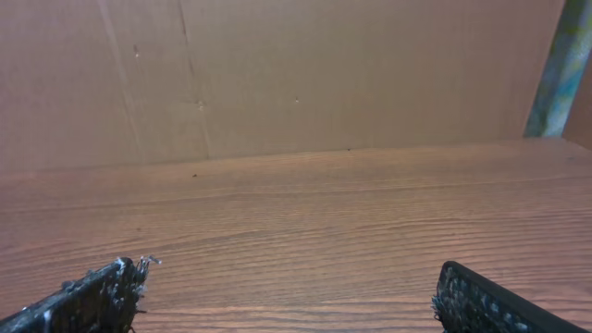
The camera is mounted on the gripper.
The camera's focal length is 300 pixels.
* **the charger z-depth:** Can't see any charger.
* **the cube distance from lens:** Not in the image.
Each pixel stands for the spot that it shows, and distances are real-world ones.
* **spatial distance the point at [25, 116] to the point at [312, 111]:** 58 centimetres.
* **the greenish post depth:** 57 centimetres.
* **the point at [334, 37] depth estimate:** 55 centimetres.
